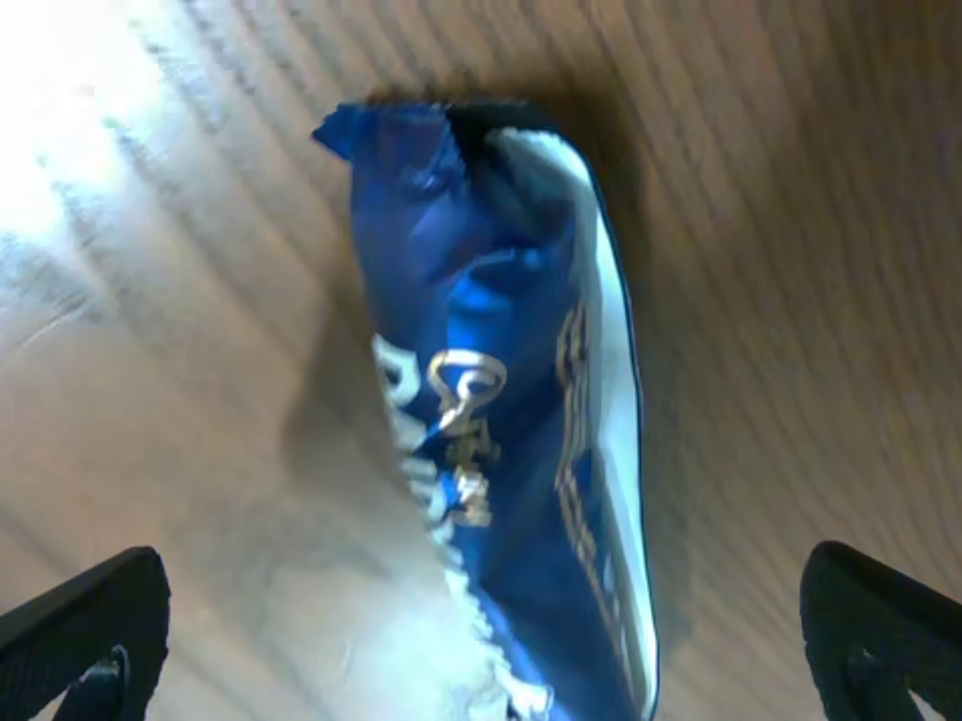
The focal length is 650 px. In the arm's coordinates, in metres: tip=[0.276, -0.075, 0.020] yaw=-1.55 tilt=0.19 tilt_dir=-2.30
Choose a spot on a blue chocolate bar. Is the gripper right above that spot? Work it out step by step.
Blue chocolate bar: at (504, 347)
Where the gripper would land: (465, 556)
Gap right in the image ≈ 0.005 m
Gap up in the image ≈ 0.038 m
Image right, in the arm's axes = (cos(yaw), sin(yaw)) = (cos(-1.55), sin(-1.55)) = (0.021, -1.000)
Image up, in the arm's axes = (-sin(yaw), cos(yaw)) = (1.000, 0.021)
Move = gap right × image right + gap up × image up = 0.005 × (0.021, -1.000) + 0.038 × (1.000, 0.021) = (0.038, -0.004) m
New position = tip + move = (0.276, -0.075) + (0.038, -0.004) = (0.314, -0.079) m
Length of the move = √(0.038² + (-0.004)²) = 0.038 m
Lined up (within 0.02 m)? 0.038 ≥ 0.02, so no
